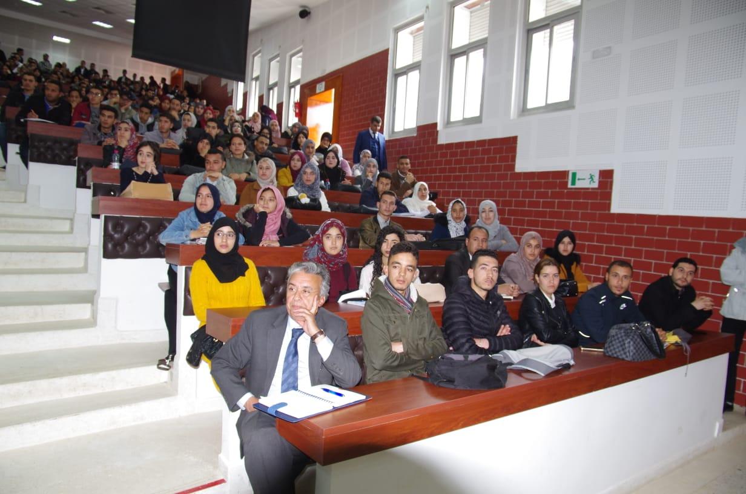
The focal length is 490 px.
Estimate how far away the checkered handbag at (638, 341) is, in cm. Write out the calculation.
Edge pixels: (603, 350), (663, 343)
Physical span ~ 31.0 cm
Apparent span = sqrt((663 - 603)**2 + (350 - 343)**2) = 60 px
Depth = focal length * physical span / apparent span = 490 * 31.0 / 60 = 253.2 cm
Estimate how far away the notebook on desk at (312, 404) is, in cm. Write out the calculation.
Edge pixels: (254, 406), (370, 398)
Physical span ~ 37.8 cm
Apparent span = sqrt((370 - 254)**2 + (406 - 398)**2) = 116 px
Depth = focal length * physical span / apparent span = 490 * 37.8 / 116 = 159.7 cm
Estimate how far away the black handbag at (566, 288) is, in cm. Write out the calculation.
Edge pixels: (556, 291), (578, 291)
Physical span ~ 17.0 cm
Apparent span = 578 - 556 = 22 px
Depth = focal length * physical span / apparent span = 490 * 17.0 / 22 = 378.6 cm
